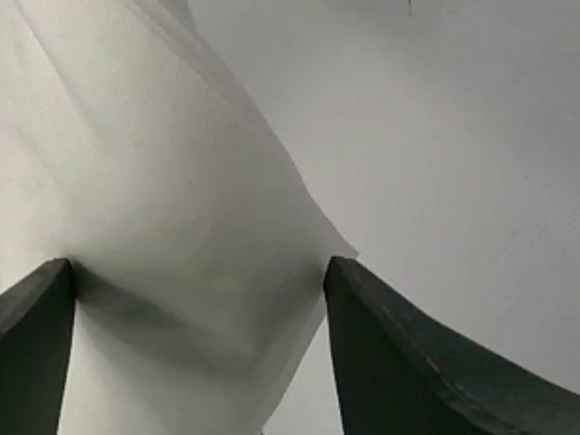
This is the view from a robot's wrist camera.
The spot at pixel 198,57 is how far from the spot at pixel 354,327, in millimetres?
53 millimetres.
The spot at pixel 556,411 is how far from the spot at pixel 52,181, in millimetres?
93 millimetres.
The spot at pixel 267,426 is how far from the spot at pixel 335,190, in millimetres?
158 millimetres.
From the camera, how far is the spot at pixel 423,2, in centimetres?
48.1 centimetres.
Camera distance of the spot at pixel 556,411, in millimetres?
80 millimetres.
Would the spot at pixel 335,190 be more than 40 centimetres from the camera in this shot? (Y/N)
Y.
